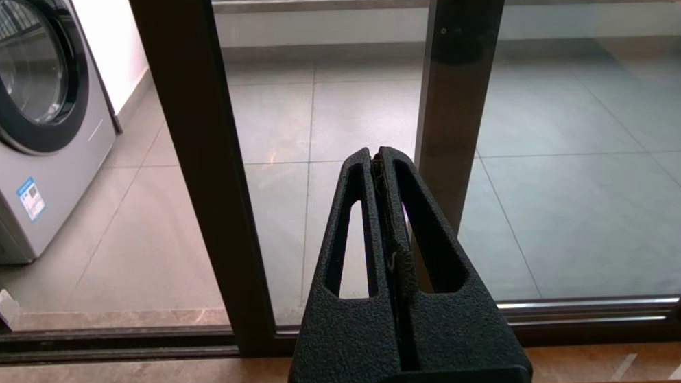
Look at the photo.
The scene depth at the floor track at pixel column 105, row 340 is 92.0 centimeters.
The depth of the surface at column 1, row 372 is 91.1 centimeters.
In camera coordinates, the surface at column 189, row 297 has a depth of 110.5 centimeters.
The straight-line distance between the floor track at pixel column 105, row 340 and the surface at column 189, row 297 is 22.2 centimeters.
In camera coordinates, the surface at column 6, row 128 has a depth of 99.7 centimeters.
The camera is separated from the surface at column 57, row 52 by 114.6 centimeters.
The surface at column 116, row 275 has a depth from the camera of 118.3 centimeters.
